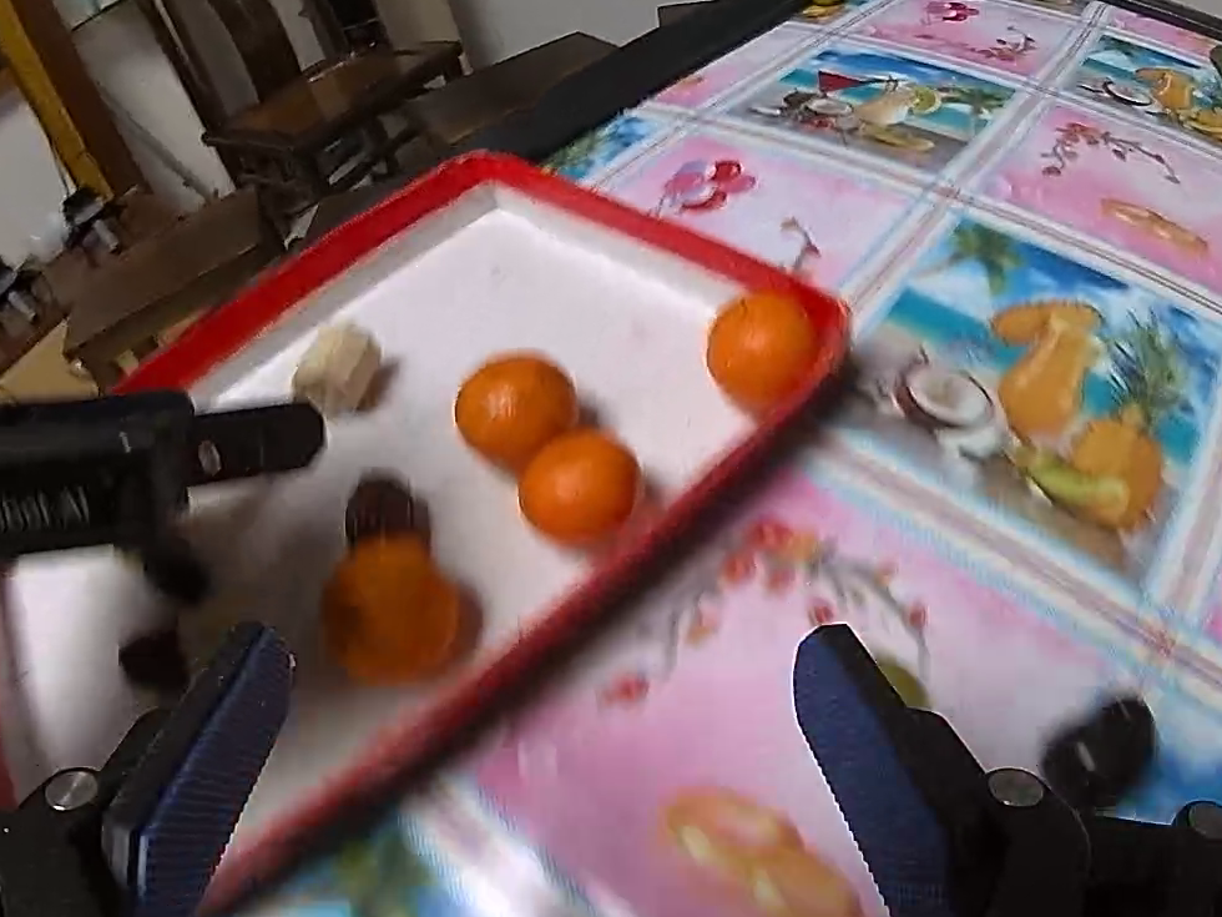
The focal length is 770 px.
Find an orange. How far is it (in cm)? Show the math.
Position in the image: (515, 408)
Edge pixels: (468, 444), (563, 370)
Span in the image = √((563 − 468)² + (444 − 370)²) = 120 px
Actual span ≈ 3.6 cm
Depth = focal length × actual span ÷ span in the image = 770 × 3.6 ÷ 120 = 23.1 cm
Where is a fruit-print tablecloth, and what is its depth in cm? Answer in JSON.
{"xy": [1142, 268], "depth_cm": 23.3}
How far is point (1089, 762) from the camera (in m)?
0.12
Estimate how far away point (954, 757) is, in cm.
7.5
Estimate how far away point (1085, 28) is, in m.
0.39
